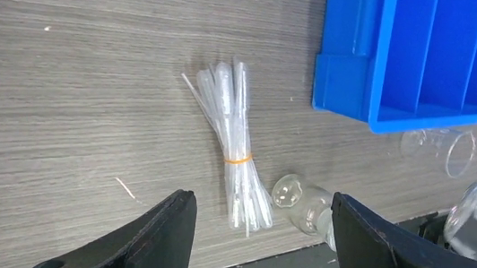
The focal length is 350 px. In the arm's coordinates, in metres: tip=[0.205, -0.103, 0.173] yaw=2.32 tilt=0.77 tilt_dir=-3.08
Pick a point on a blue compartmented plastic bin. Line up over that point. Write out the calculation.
Blue compartmented plastic bin: at (440, 26)
Where the gripper would land: (156, 121)
Offset right in the image ≈ 0.328 m
Offset up in the image ≈ 0.080 m
Image right, in the arm's axes = (cos(yaw), sin(yaw)) = (cos(2.32), sin(2.32)) = (-0.681, 0.732)
Image up, in the arm's axes = (-sin(yaw), cos(yaw)) = (-0.732, -0.681)
Move = offset right × image right + offset up × image up = 0.328 × (-0.681, 0.732) + 0.080 × (-0.732, -0.681) = (-0.282, 0.186) m
Target = tip + move = (0.205, -0.103) + (-0.282, 0.186) = (-0.077, 0.083) m
Length of the move = √((-0.282)² + 0.186²) = 0.338 m
Lined up already (within 0.02 m)? 0.338 ≥ 0.02, so no
